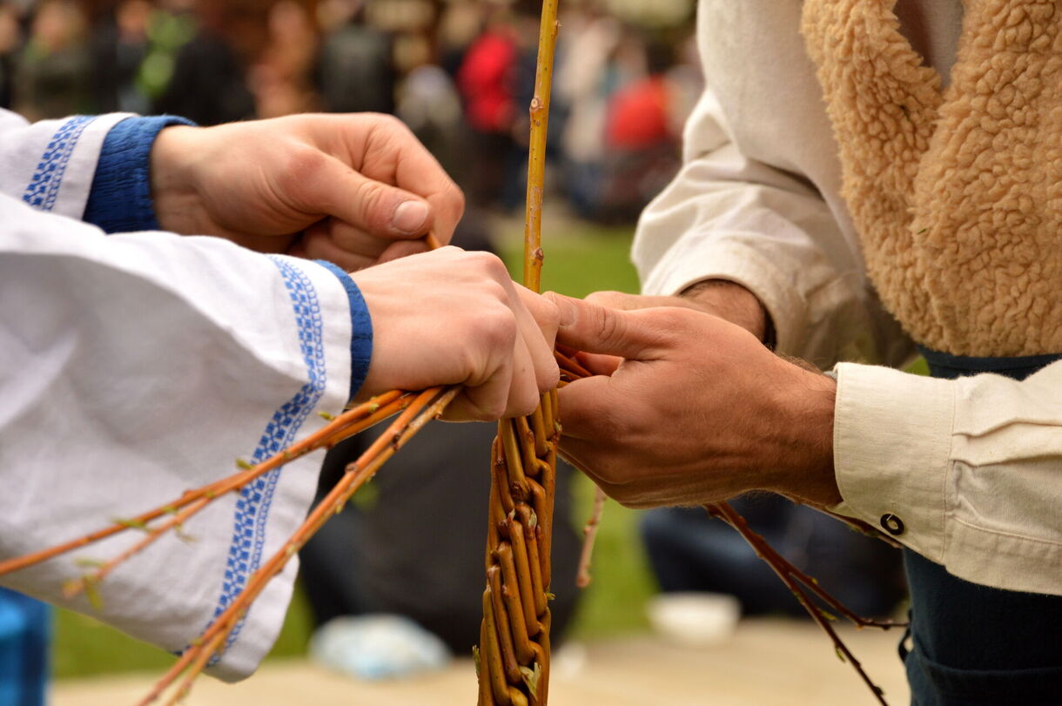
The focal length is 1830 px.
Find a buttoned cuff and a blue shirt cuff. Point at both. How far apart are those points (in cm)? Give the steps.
Buttoned cuff: at (894, 453), depth ~ 118.8 cm
Blue shirt cuff: at (356, 328), depth ~ 108.9 cm
Gap across the image ~ 34.9 cm
Depth gap = 118.8 - 108.9 = 9.9 cm
Straight-line distance = sqrt(gap across the image**2 + depth gap**2) = sqrt(34.9**2 + 9.9**2) = 36.3 cm
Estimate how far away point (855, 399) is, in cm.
119.6
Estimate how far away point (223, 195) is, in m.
1.247
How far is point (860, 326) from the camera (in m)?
1.333
